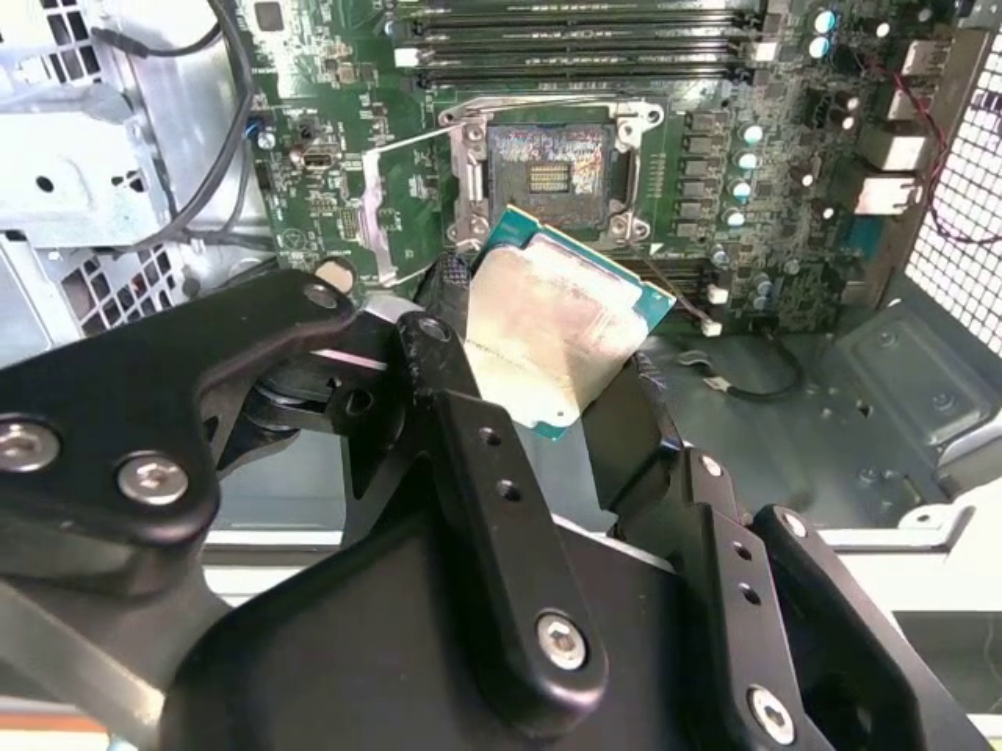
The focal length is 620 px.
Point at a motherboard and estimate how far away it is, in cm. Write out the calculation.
Location: (731, 147)
Opposite edges: (255, 167), (927, 167)
Span in the image = 927 - 255 = 672 px
True span ≈ 30.4 cm
Depth = focal length * true span / span in the image = 620 * 30.4 / 672 = 28.0 cm
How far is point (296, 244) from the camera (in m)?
0.32
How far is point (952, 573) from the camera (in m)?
0.23
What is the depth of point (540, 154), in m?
0.29
